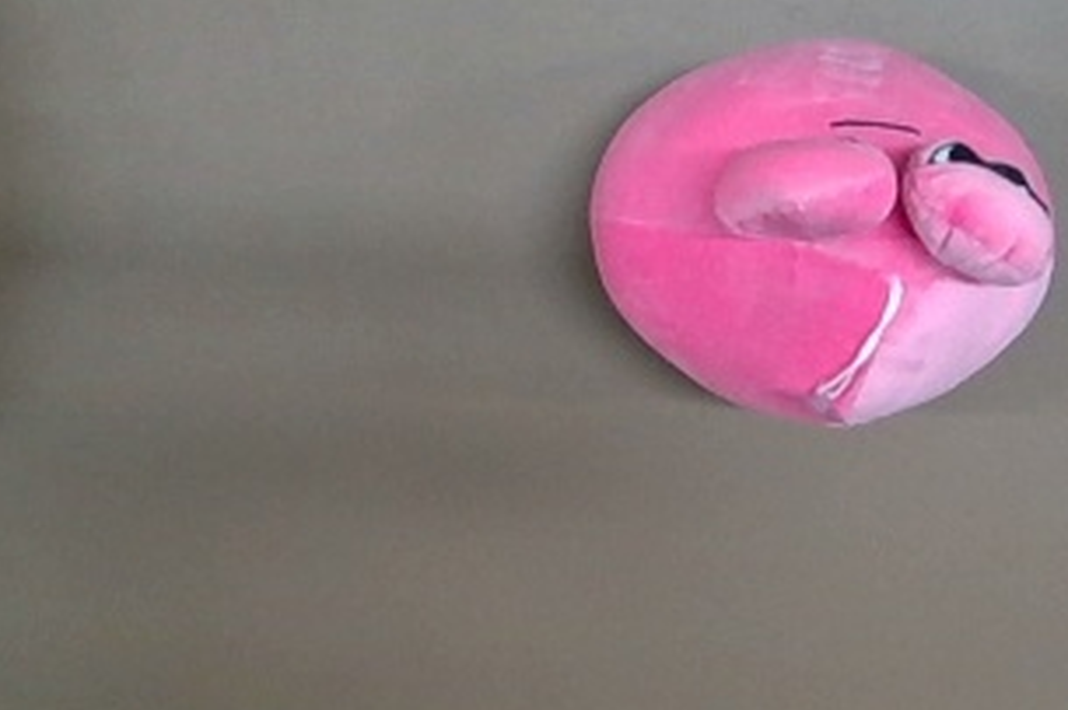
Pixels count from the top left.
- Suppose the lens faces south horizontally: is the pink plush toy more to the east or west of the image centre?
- West.
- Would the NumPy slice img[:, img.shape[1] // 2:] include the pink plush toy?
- Yes.
